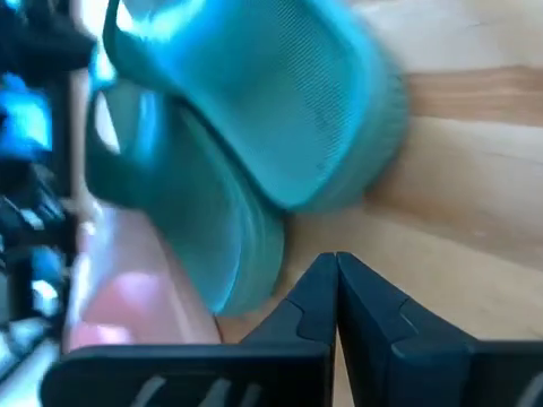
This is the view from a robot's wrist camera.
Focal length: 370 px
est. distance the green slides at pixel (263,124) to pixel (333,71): 4.5 cm
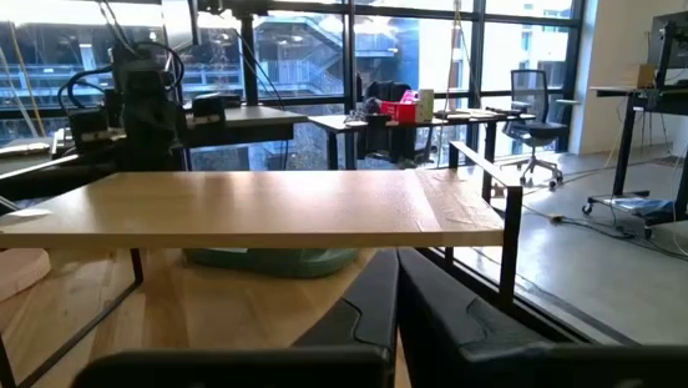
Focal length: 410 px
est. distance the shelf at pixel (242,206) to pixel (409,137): 352.8 cm
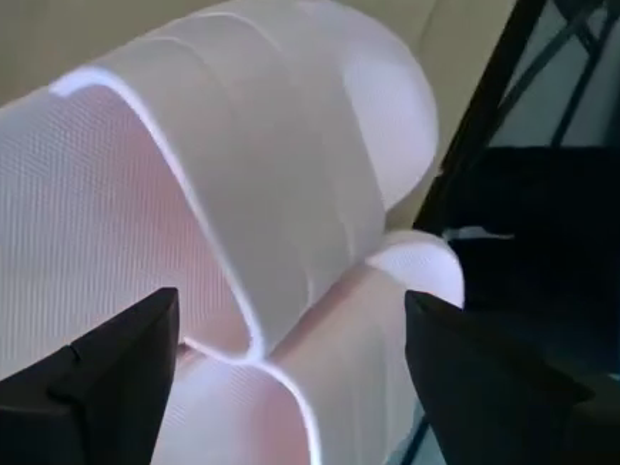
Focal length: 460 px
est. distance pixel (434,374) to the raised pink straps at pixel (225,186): 6.2 cm
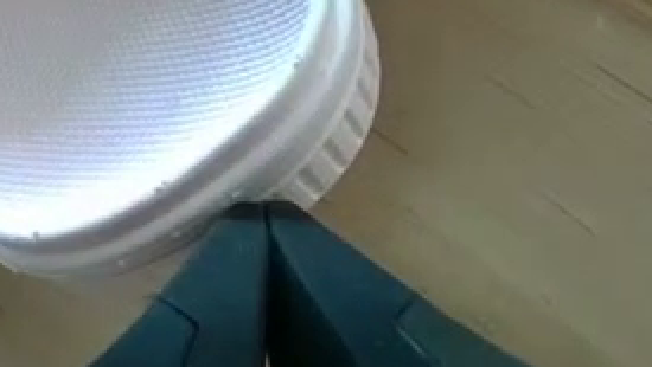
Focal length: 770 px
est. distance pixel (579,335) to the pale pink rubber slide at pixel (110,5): 9.0 cm
